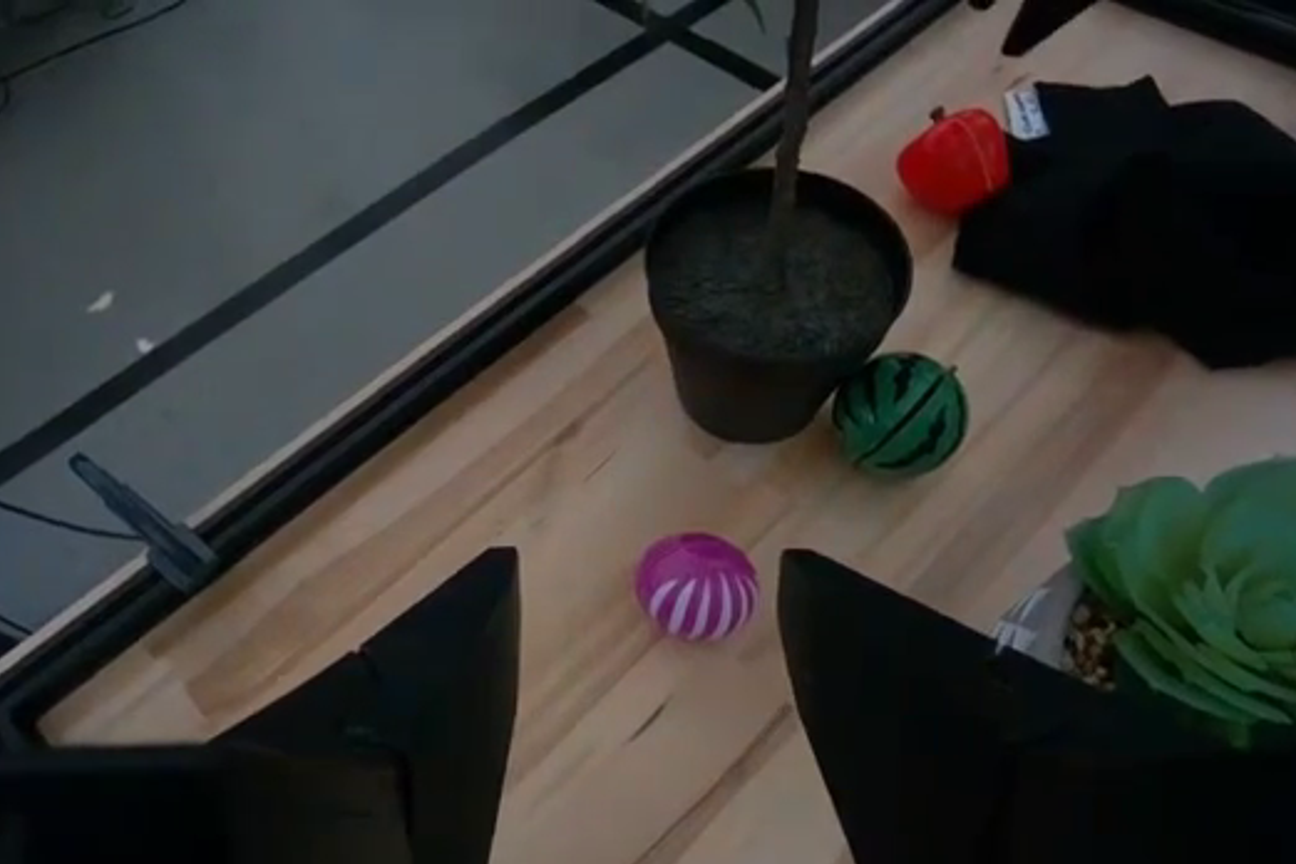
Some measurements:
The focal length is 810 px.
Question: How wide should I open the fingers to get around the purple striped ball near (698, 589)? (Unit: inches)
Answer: 2.1in

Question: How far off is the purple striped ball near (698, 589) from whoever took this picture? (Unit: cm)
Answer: 34.5cm

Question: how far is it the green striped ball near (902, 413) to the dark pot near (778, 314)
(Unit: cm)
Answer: 7.4cm

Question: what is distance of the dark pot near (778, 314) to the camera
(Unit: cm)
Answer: 36.9cm

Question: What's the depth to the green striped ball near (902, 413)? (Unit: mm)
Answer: 372mm

